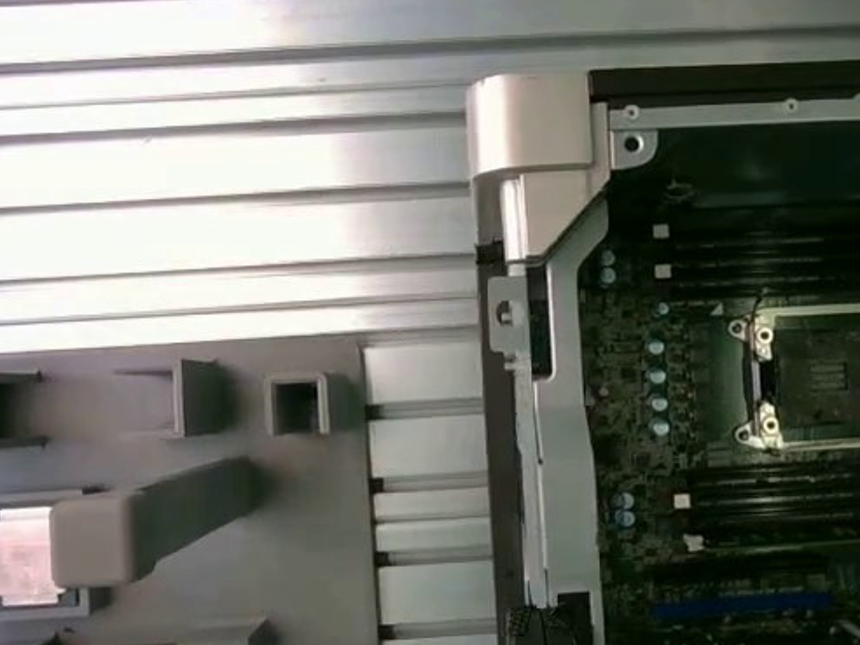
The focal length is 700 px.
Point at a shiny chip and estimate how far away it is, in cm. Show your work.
Position in the image: (21, 553)
Endpoints: (20, 510), (25, 606)
Size in pixels = sqrt((25 - 20)**2 + (606 - 510)**2) = 96 px
True size ~ 4.9 cm
Depth = focal length * true size / size in pixels = 700 * 4.9 / 96 = 35.7 cm
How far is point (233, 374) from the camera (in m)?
0.371
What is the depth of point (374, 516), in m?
0.374
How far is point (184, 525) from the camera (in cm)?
28.2
